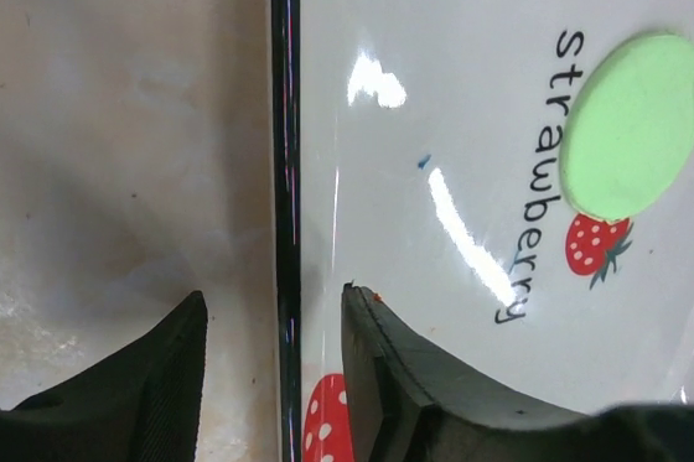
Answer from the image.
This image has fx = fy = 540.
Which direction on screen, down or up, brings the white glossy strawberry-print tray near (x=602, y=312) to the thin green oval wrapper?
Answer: up
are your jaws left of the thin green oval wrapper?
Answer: yes
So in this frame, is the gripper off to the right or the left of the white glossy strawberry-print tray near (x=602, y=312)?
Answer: left
